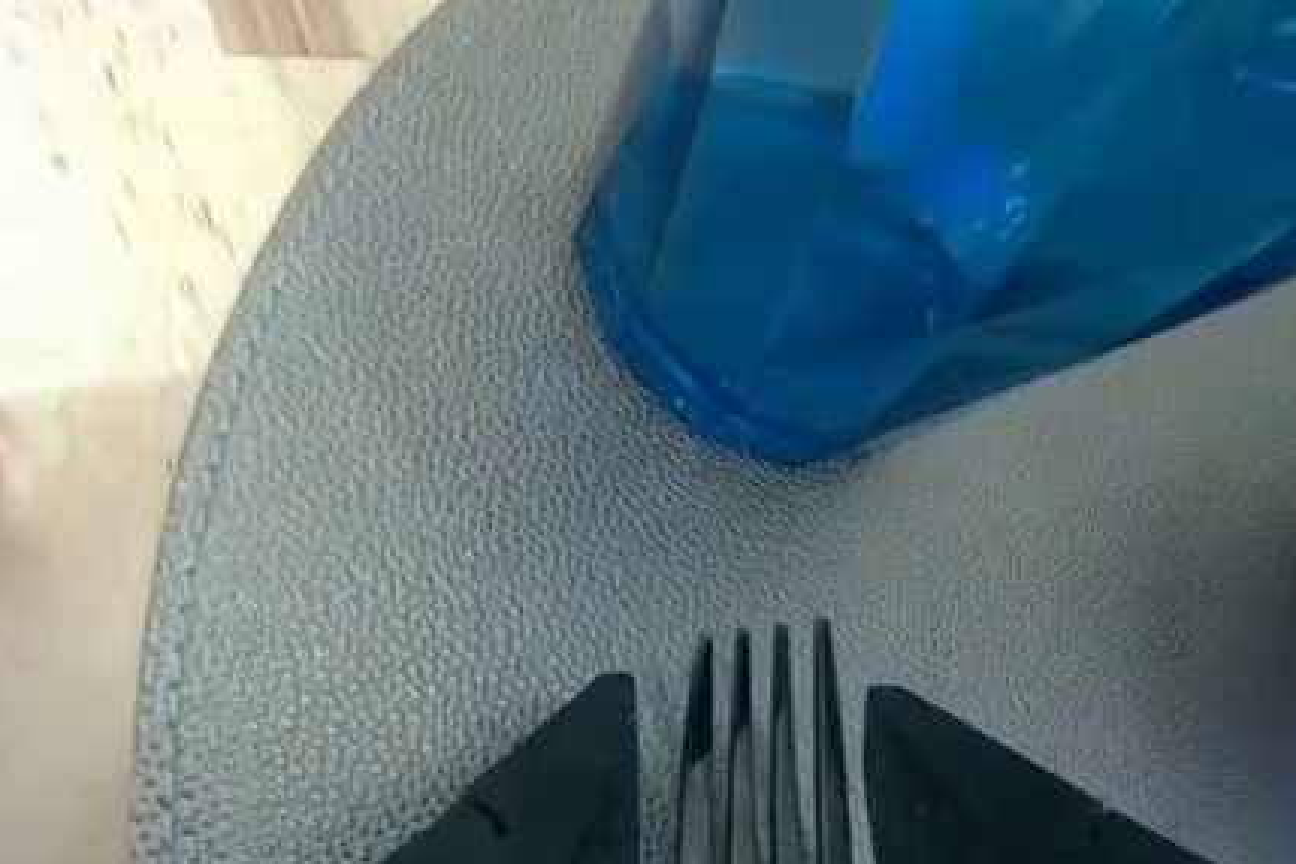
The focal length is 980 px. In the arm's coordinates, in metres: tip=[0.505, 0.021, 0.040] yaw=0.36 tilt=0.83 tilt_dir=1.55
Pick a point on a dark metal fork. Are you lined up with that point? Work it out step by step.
Dark metal fork: at (789, 859)
Spot straight below the gripper: (702, 753)
Error right in the picture ≈ 0.012 m
Error up in the picture ≈ -0.012 m
Picture right, in the arm's axes = (cos(yaw), sin(yaw)) = (cos(0.36), sin(0.36)) = (0.936, 0.352)
Picture up, in the arm's axes = (-sin(yaw), cos(yaw)) = (-0.352, 0.936)
Move = error right · picture right + error up · picture up = 0.012 · (0.936, 0.352) + (-0.012) · (-0.352, 0.936) = (0.015, -0.007) m
Target = tip + move = (0.505, 0.021) + (0.015, -0.007) = (0.520, 0.014) m
Length of the move = √(0.015² + (-0.007)²) = 0.017 m
Lined up (within 0.02 m)? 0.017 < 0.02, so yes
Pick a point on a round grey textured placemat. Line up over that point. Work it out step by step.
Round grey textured placemat: at (397, 632)
Spot straight below the gripper: (702, 753)
Error right in the picture ≈ -0.039 m
Error up in the picture ≈ 0.012 m
Picture right, in the arm's axes = (cos(yaw), sin(yaw)) = (cos(0.36), sin(0.36)) = (0.936, 0.352)
Picture up, in the arm's axes = (-sin(yaw), cos(yaw)) = (-0.352, 0.936)
Move = error right · picture right + error up · picture up = -0.039 · (0.936, 0.352) + 0.012 · (-0.352, 0.936) = (-0.041, -0.002) m
Target = tip + move = (0.505, 0.021) + (-0.041, -0.002) = (0.464, 0.019) m
Length of the move = √((-0.041)² + (-0.002)²) = 0.041 m
Lined up already (within 0.02 m)? 0.041 ≥ 0.02, so no
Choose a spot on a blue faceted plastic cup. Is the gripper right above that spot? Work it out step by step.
Blue faceted plastic cup: at (1028, 182)
Spot straight below the gripper: (702, 753)
Error right in the picture ≈ 0.006 m
Error up in the picture ≈ 0.042 m
Picture right, in the arm's axes = (cos(yaw), sin(yaw)) = (cos(0.36), sin(0.36)) = (0.936, 0.352)
Picture up, in the arm's axes = (-sin(yaw), cos(yaw)) = (-0.352, 0.936)
Move = error right · picture right + error up · picture up = 0.006 · (0.936, 0.352) + 0.042 · (-0.352, 0.936) = (-0.009, 0.041) m
Target = tip + move = (0.505, 0.021) + (-0.009, 0.041) = (0.496, 0.062) m
Length of the move = √((-0.009)² + 0.041²) = 0.042 m
Lined up (within 0.02 m)? 0.042 ≥ 0.02, so no
